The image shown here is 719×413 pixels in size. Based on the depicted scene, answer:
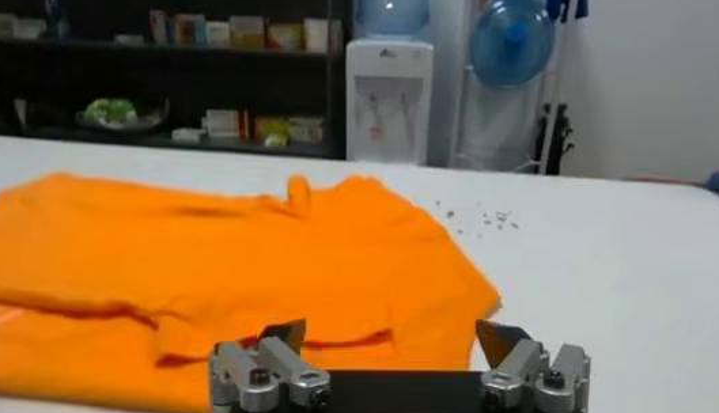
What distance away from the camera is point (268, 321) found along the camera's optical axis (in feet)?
1.044

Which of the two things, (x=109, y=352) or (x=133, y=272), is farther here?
(x=133, y=272)

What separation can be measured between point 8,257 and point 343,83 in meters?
1.617

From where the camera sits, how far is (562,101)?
6.044 feet

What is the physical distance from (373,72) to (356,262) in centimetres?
126.2

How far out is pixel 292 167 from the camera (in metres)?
0.634

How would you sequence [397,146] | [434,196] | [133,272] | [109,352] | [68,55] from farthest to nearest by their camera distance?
[68,55], [397,146], [434,196], [133,272], [109,352]

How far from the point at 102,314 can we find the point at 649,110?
81.59 inches

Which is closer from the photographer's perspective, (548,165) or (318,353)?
(318,353)

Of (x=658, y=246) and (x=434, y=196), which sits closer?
(x=658, y=246)

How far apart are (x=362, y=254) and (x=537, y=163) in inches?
60.89

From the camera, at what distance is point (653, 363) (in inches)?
11.21

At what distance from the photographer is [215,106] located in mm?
2064

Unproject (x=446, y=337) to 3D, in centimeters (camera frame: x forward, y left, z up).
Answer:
(30.3, -6.0, -9.1)

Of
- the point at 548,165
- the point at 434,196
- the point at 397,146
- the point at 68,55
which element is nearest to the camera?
the point at 434,196

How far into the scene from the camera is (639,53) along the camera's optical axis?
5.673ft

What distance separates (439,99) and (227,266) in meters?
1.664

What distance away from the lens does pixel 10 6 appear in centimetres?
206.3

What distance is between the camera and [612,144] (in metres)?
1.872

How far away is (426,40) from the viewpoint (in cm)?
162.8

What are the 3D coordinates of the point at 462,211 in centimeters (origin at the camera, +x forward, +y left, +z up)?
(50.3, -11.8, -0.6)

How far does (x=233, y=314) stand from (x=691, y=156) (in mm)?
2141

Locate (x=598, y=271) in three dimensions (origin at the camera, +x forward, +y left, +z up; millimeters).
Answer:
(389, -214, -58)
